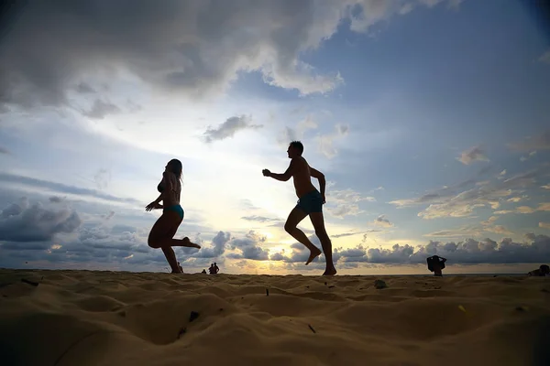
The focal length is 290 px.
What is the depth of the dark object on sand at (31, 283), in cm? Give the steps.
Edges: (21, 280), (38, 284)
Actual size ≈ 15.6 cm
Size in the image = √((38 - 21)² + (284 - 280)²) = 17 px
Distance = focal length · actual size / size in the image = 290 · 15.6 / 17 = 266.1 cm
